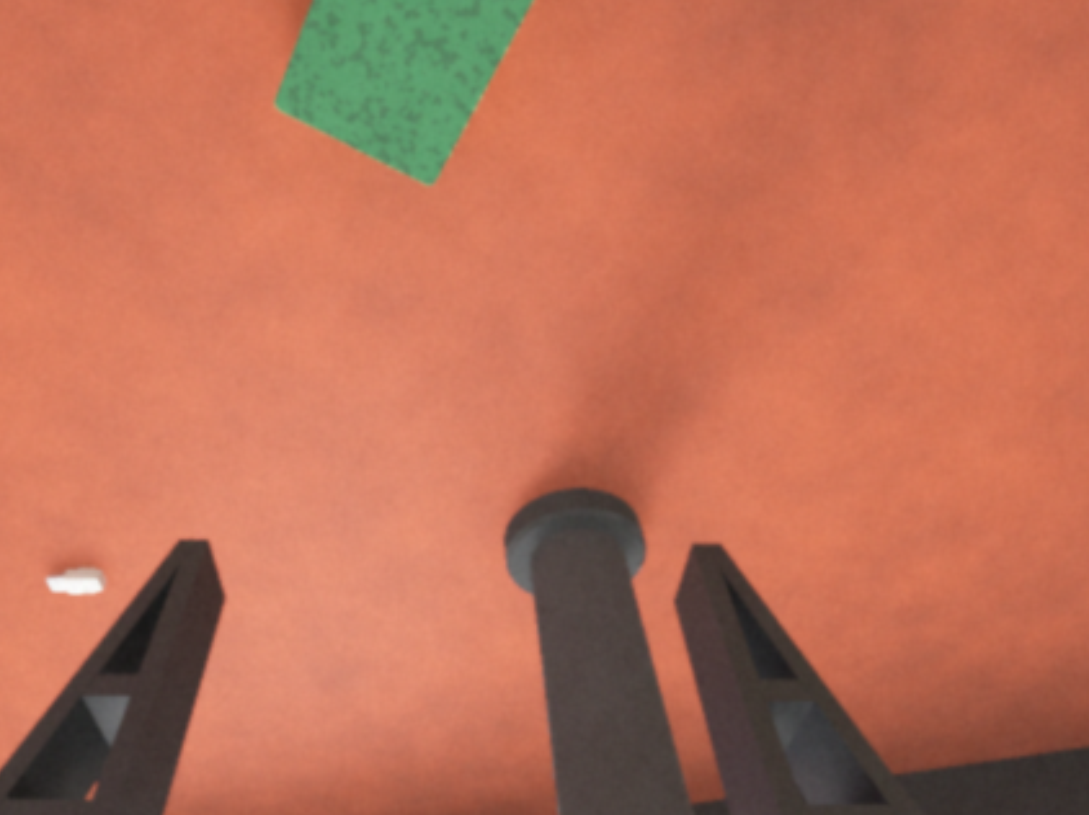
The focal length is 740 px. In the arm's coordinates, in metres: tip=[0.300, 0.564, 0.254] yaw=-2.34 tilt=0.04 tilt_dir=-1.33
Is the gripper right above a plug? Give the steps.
Plug: pixel (78, 581)
Spot straight below the gripper: (443, 158)
Gap right in the image ≈ -0.238 m
Gap up in the image ≈ -0.292 m
Image right, in the arm's axes = (cos(yaw), sin(yaw)) = (cos(-2.34), sin(-2.34)) = (-0.696, -0.718)
Image up, in the arm's axes = (-sin(yaw), cos(yaw)) = (0.718, -0.696)
Move = gap right * image right + gap up * image up = -0.238 * (-0.696, -0.718) + (-0.292) * (0.718, -0.696) = (-0.044, 0.374) m
Goal = tip + move = (0.300, 0.564) + (-0.044, 0.374) = (0.256, 0.938) m
Distance to move = sqrt((-0.044)^2 + 0.374^2) = 0.377 m
Lined up (within 0.02 m)? 0.377 >= 0.02, so no
